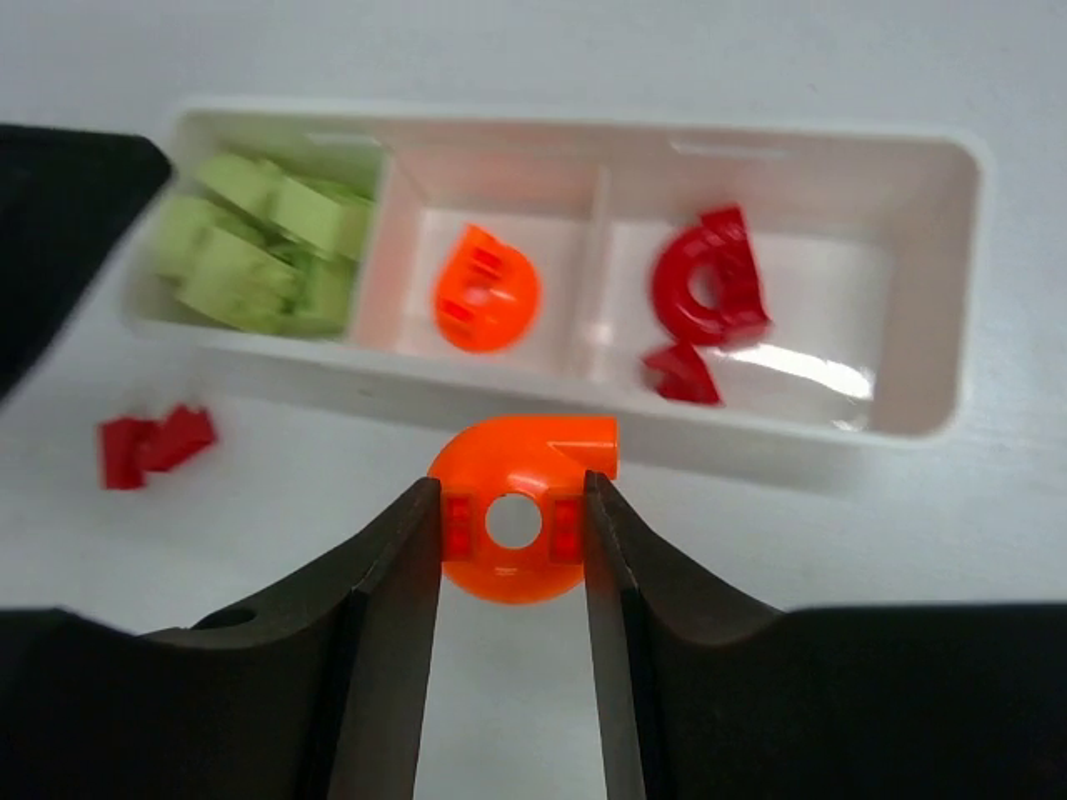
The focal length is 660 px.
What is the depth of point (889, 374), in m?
0.237
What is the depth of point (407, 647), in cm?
10.4
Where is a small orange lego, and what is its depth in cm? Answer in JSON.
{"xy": [487, 299], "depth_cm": 26.0}
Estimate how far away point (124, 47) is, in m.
0.353
